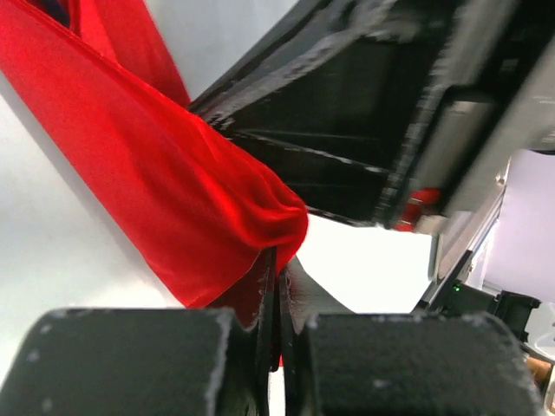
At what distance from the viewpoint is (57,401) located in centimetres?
2.9

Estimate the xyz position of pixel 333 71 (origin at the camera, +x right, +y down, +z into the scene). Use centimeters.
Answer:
(1.5, -4.1, 9.8)

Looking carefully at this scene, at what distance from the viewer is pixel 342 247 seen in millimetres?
263

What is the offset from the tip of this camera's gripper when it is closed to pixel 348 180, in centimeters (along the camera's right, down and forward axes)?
(2.6, -2.8, -2.9)

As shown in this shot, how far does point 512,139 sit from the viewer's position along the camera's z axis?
8.9 cm

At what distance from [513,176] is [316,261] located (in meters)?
0.65

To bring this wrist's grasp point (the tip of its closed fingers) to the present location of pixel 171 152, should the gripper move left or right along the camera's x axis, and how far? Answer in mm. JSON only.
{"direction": "left", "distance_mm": 36}

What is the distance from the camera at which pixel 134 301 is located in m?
0.15

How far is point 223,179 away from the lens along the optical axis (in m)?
0.12

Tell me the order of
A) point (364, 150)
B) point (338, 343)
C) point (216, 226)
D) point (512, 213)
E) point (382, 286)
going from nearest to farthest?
point (338, 343) → point (364, 150) → point (216, 226) → point (382, 286) → point (512, 213)

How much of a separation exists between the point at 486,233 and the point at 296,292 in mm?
741

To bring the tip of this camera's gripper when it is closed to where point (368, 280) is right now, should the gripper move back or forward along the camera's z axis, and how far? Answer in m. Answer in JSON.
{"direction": "forward", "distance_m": 0.170}

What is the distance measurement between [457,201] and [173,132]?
94 millimetres

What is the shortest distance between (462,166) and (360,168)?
0.03 metres

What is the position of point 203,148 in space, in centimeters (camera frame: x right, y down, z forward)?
(-2.7, -2.2, 12.0)

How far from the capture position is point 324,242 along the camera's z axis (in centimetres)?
24.2

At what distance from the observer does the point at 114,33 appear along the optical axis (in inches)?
4.35

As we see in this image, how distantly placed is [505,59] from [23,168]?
5.60 inches

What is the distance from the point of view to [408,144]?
98 mm

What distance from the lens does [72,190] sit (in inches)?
4.71

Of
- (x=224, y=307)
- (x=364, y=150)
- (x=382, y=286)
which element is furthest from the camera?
(x=382, y=286)

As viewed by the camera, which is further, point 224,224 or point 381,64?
point 224,224

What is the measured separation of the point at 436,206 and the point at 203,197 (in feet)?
0.27

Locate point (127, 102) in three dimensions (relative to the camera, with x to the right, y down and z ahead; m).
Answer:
(-0.050, -0.036, 0.111)

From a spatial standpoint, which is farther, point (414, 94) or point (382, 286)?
point (382, 286)

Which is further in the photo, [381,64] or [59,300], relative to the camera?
[59,300]

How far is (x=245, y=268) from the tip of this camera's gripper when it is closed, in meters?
0.02
